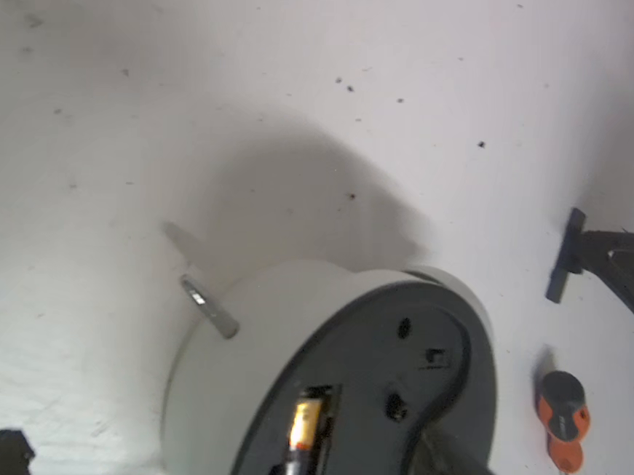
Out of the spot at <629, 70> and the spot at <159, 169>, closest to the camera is the spot at <159, 169>.
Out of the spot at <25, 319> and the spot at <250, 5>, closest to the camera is the spot at <25, 319>.
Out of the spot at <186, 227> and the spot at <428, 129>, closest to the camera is the spot at <186, 227>.
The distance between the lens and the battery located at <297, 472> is 15 cm.
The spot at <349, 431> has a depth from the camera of 16 cm.
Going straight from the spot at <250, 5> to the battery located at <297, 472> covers 14 cm.
